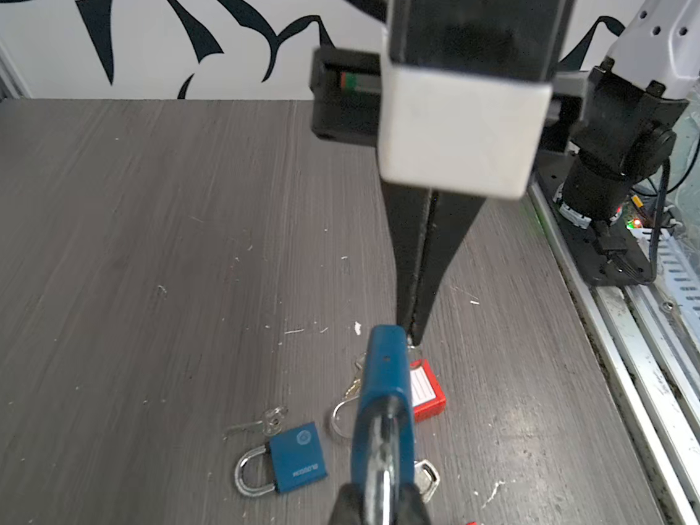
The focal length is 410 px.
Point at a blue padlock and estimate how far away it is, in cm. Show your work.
Pixel: (296, 455)
Edges: (234, 481), (321, 448)
Size in pixels = √((321 - 234)² + (481 - 448)²) = 93 px
Actual size ≈ 6.6 cm
Depth = focal length · actual size / size in pixels = 410 · 6.6 / 93 = 29.1 cm
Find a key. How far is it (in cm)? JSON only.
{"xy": [268, 424], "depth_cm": 32.0}
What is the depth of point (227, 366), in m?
0.35
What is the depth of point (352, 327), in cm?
37.7
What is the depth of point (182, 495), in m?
0.29
